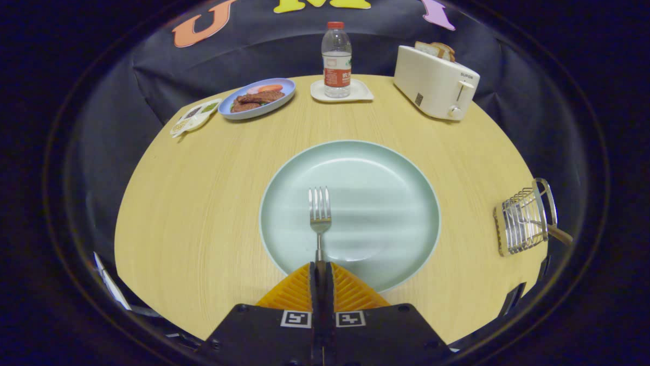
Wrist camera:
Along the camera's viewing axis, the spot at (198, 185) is 0.249 m out.
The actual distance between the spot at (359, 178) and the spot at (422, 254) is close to 0.136 m.
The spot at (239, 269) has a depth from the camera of 0.169 m.
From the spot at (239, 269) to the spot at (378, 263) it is 0.164 m.
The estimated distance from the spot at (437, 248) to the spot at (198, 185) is 0.383 m.
